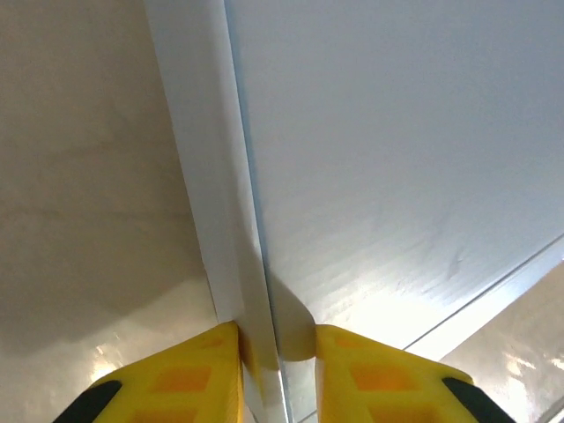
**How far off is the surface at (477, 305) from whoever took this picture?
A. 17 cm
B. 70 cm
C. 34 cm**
A

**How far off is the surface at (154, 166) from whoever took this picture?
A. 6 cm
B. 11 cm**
B

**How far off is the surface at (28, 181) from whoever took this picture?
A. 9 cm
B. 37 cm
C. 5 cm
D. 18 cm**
A

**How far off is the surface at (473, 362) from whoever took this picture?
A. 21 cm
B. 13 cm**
A

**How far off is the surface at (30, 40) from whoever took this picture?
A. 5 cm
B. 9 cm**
B

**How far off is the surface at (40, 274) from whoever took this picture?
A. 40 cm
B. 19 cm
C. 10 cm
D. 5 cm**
C

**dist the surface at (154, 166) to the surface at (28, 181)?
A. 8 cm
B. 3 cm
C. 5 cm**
B

